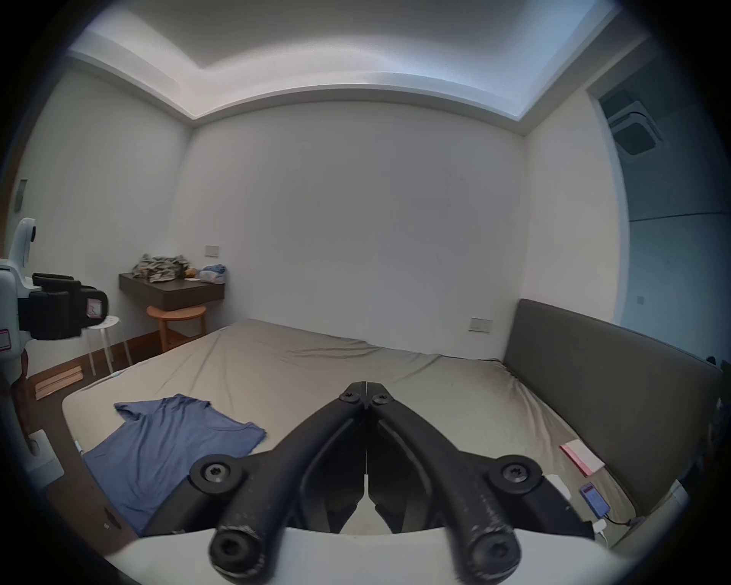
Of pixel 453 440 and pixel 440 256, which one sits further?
pixel 440 256

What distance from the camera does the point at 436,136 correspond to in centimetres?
128.1

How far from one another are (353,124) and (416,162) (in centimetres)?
57.5

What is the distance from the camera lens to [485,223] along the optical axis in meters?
1.321

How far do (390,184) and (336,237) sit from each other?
528mm

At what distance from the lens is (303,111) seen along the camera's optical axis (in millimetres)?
1341

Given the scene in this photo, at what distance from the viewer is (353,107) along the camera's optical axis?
1.307 meters

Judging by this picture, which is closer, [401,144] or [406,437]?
[406,437]

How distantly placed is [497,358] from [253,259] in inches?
79.58

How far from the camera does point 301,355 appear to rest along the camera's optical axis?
1.139 meters

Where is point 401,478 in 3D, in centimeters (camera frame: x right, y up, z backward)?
(1.3, -7.0, -6.1)

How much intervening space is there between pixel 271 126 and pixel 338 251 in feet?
4.260

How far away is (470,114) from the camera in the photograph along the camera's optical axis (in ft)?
3.867

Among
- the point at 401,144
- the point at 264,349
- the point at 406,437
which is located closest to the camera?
the point at 406,437

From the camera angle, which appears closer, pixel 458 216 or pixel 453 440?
pixel 453 440

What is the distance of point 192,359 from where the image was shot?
31.52 inches

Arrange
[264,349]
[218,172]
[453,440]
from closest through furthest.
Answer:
1. [453,440]
2. [264,349]
3. [218,172]

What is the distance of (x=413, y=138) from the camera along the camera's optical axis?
1301 millimetres

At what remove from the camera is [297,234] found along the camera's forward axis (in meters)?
1.460

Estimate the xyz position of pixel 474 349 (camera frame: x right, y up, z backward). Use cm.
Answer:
(79.8, -40.9, -142.4)

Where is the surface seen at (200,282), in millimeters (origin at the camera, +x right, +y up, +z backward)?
(-1305, 84, -1391)

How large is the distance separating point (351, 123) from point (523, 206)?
1451mm

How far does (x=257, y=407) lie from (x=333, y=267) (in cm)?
101.4
